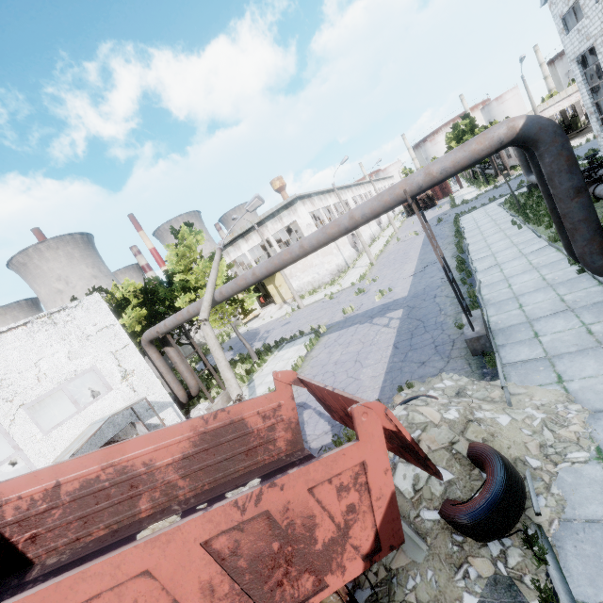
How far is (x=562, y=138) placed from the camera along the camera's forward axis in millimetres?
6348

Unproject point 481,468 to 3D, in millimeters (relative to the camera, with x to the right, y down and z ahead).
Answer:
(2969, 2752, 4961)

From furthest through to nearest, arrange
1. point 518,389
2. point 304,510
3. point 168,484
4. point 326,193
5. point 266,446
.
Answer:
1. point 326,193
2. point 518,389
3. point 266,446
4. point 168,484
5. point 304,510

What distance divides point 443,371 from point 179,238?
16.0m

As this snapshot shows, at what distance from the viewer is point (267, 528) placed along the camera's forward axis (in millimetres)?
3148

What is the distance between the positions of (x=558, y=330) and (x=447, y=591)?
685cm

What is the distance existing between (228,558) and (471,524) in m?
3.50

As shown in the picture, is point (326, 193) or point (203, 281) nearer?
point (203, 281)

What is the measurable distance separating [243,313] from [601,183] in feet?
60.0

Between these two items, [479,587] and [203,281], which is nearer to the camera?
[479,587]

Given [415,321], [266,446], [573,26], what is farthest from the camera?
[573,26]

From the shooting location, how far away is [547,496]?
461cm

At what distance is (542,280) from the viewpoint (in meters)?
10.6

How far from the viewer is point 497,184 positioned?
3625cm

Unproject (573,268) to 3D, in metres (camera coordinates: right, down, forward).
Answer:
(9.22, -1.10, 10.23)

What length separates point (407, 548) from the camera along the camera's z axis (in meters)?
4.73

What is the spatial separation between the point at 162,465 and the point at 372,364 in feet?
26.4

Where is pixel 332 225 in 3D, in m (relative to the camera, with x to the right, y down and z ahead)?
(0.92, -2.28, 9.05)

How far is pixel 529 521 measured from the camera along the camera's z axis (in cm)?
445

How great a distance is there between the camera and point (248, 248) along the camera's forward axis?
3672 cm

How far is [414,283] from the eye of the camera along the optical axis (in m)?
18.0

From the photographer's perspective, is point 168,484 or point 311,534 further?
point 168,484

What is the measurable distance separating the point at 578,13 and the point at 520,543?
30.2 metres
